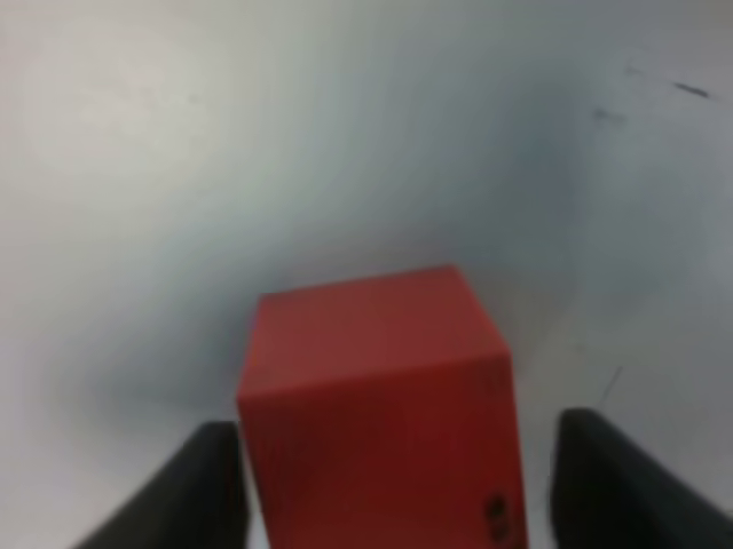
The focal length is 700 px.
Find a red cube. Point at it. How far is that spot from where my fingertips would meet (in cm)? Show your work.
Where the fingertips would meet: at (383, 448), depth ≈ 12.0 cm
Red cube: at (379, 394), depth ≈ 9.9 cm
Ahead = object depth - fingertip depth = 9.9 - 12.0 = -2.1 cm
Right of the fingertips ≈ -0.1 cm
Down from the fingertips ≈ -1.3 cm
Total distance = sqrt(ahead^2 + right^2 + down^2) = sqrt((-2.1)^2 + (-0.1)^2 + (-1.3)^2) = 2.5 cm
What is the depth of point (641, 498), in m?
0.087
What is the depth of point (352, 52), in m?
0.121
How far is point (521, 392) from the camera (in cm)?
14.5
